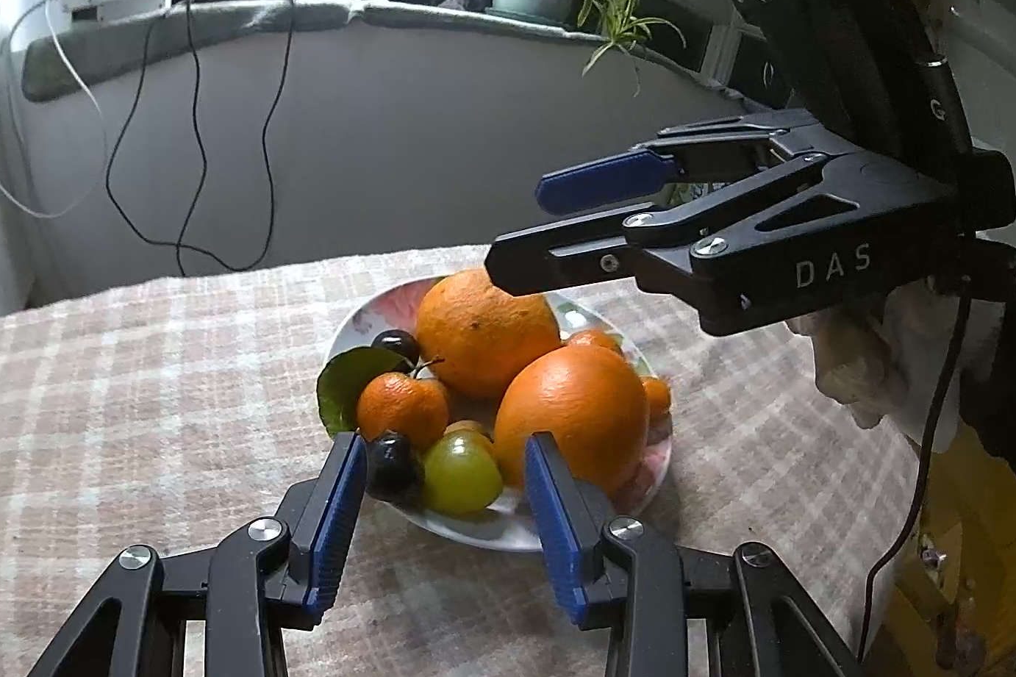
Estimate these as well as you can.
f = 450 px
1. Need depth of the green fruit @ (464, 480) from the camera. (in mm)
159
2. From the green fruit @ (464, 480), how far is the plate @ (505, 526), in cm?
2.8
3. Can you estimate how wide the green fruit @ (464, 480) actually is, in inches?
1.1
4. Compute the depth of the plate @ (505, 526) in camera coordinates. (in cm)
16.5
